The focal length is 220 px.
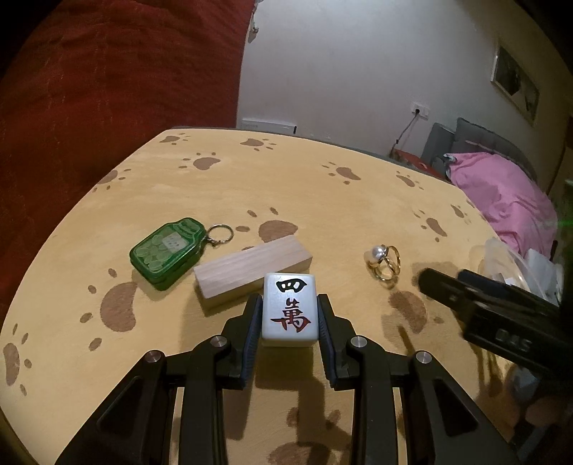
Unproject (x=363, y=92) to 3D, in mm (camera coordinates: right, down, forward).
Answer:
(550, -1088, 1250)

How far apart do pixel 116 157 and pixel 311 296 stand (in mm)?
383

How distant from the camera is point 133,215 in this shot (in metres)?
0.19

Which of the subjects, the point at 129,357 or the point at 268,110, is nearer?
the point at 129,357

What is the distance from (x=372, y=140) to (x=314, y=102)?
20.93 inches

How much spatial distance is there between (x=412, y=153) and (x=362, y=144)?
0.47 m

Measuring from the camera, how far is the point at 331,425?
0.10 metres

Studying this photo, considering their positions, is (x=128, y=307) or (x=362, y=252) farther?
(x=362, y=252)

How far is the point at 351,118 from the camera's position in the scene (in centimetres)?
139.8

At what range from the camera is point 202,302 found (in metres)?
0.15

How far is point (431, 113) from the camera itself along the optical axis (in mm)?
1273

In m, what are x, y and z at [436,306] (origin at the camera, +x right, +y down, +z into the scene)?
(0.148, 0.062, 0.178)

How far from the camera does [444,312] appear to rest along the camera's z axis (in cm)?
17.3

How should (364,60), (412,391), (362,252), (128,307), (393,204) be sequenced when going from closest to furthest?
(412,391)
(128,307)
(362,252)
(393,204)
(364,60)

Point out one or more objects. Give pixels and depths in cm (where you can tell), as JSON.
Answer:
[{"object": "green keychain case", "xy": [167, 252], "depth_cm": 14.9}, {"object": "pearl", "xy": [383, 263]}, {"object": "white mahjong tile", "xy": [290, 309], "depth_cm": 10.9}, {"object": "pale wooden block", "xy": [253, 266], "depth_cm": 16.0}]

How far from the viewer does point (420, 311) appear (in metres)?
0.17

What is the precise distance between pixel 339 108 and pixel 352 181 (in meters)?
1.39

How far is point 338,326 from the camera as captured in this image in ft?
0.30
